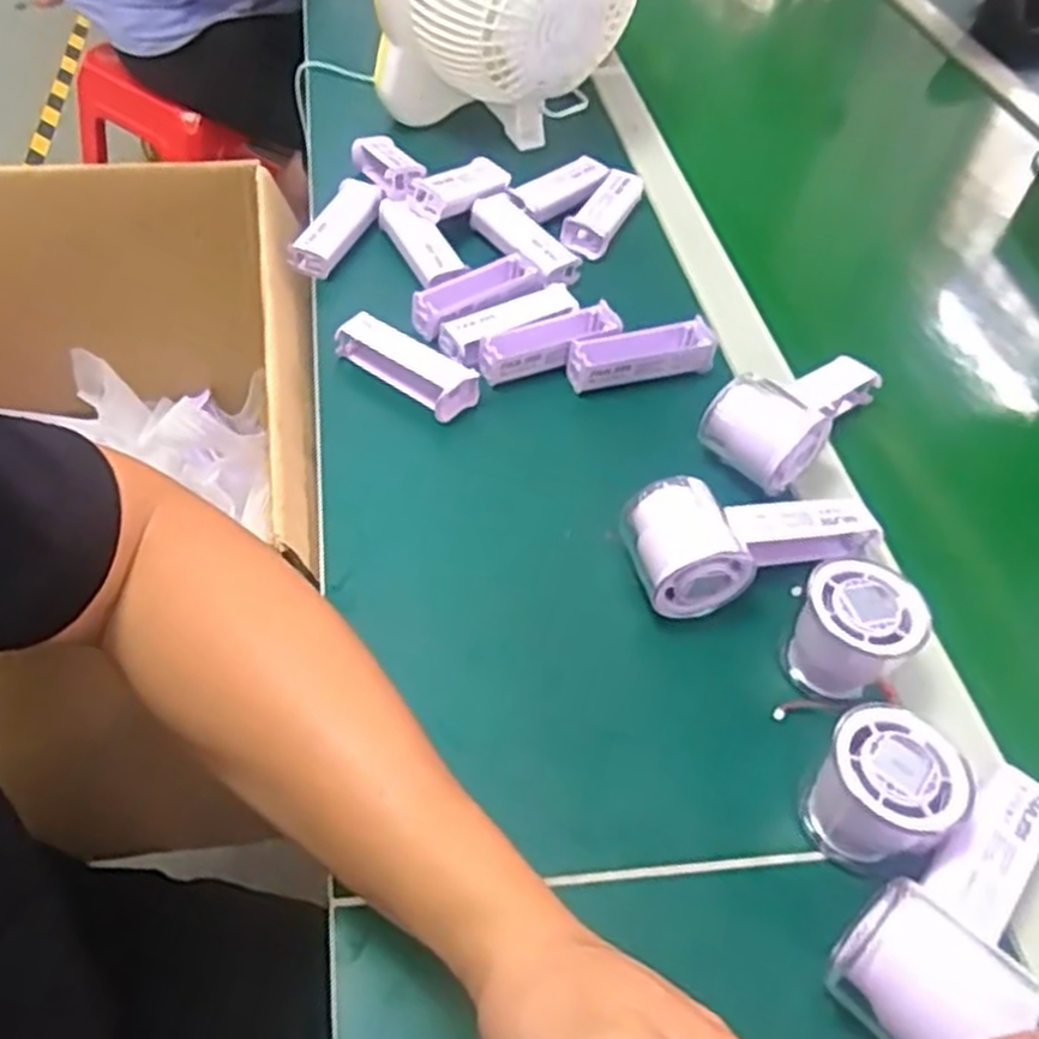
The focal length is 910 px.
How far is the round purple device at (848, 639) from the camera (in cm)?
47.9
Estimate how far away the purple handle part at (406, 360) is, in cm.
63.2
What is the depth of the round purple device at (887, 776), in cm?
42.1
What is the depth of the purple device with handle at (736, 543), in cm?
53.1
